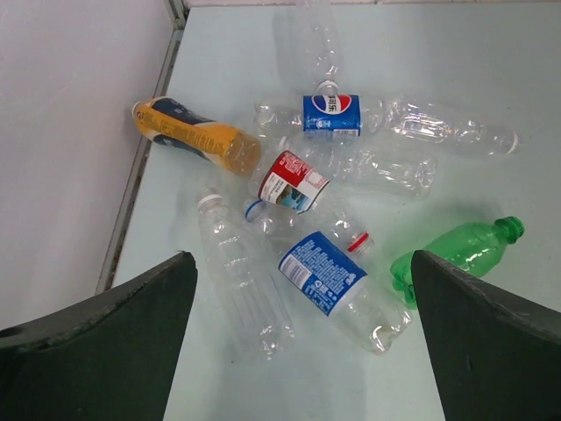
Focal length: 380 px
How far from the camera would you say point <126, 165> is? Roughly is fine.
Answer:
It's about 572 millimetres away.
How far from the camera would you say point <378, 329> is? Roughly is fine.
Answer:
It's about 381 millimetres away.
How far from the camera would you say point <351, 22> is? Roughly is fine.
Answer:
It's about 649 millimetres away.
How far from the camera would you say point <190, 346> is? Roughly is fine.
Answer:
It's about 421 millimetres away.
